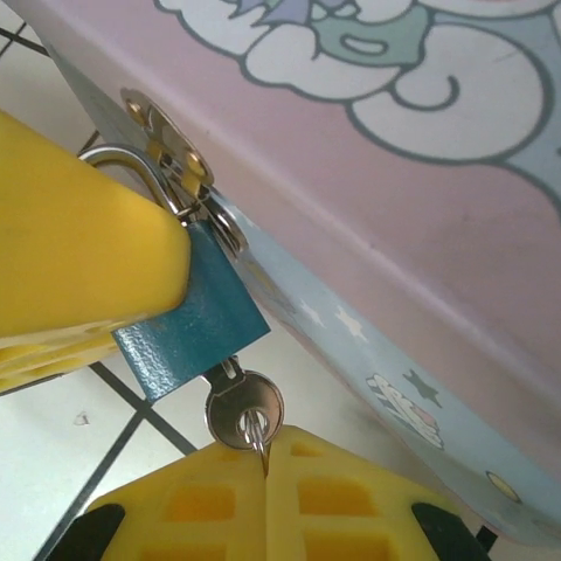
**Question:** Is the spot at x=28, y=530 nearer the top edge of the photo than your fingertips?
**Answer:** No.

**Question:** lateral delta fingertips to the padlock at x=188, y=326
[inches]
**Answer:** 0.5 inches to the left, approximately.

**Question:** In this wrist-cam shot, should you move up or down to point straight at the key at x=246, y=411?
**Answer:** Needs to go up.

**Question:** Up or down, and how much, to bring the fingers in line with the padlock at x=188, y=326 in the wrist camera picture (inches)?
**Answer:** I'd say 1.2 inches up.

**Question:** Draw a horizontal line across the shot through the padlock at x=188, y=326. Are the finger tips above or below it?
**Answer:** The finger tips appear below the padlock at x=188, y=326 in the shot.

